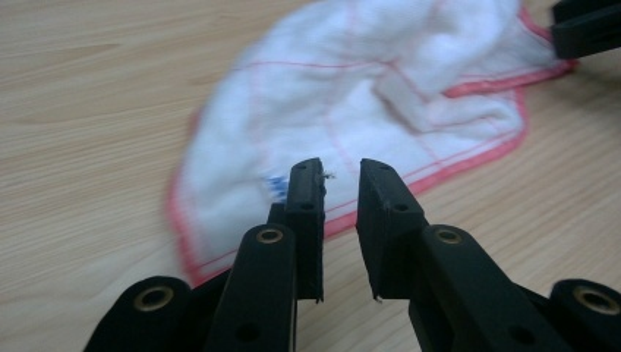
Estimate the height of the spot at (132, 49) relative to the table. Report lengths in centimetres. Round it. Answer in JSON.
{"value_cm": 0}
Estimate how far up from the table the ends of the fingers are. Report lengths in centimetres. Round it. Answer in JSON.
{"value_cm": 4}
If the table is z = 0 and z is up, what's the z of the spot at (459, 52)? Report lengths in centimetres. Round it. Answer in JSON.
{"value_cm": 3}
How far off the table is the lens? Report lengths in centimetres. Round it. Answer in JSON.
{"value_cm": 14}
